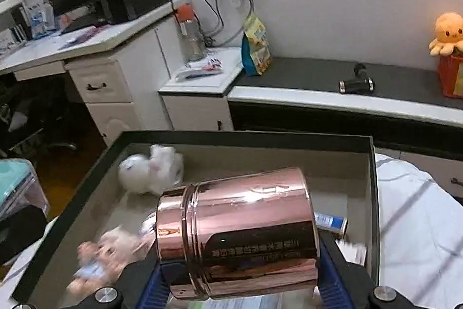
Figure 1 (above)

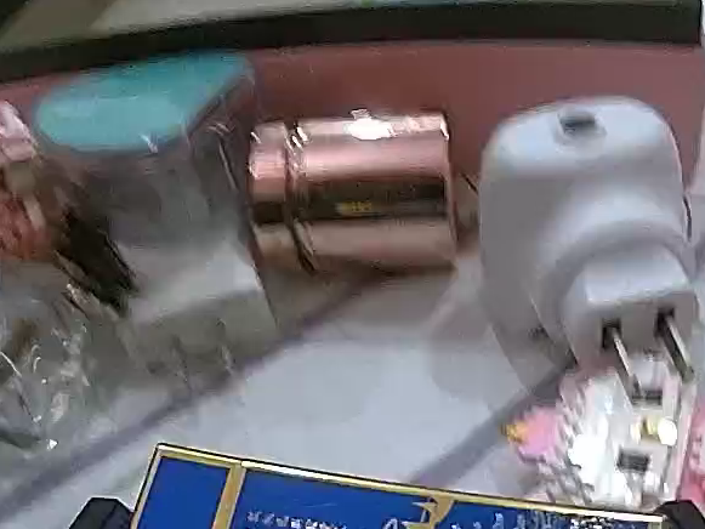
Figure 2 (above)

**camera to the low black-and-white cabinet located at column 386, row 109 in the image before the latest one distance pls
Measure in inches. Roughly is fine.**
The distance from the camera to the low black-and-white cabinet located at column 386, row 109 in the image before the latest one comes out to 35 inches.

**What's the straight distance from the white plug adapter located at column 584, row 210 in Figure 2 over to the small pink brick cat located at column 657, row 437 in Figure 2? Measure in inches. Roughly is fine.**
distance from the white plug adapter located at column 584, row 210 in Figure 2 to the small pink brick cat located at column 657, row 437 in Figure 2 is roughly 2 inches

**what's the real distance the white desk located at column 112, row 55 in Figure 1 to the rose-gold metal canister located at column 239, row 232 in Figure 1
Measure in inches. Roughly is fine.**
As the crow flies, the white desk located at column 112, row 55 in Figure 1 to the rose-gold metal canister located at column 239, row 232 in Figure 1 is 41 inches.

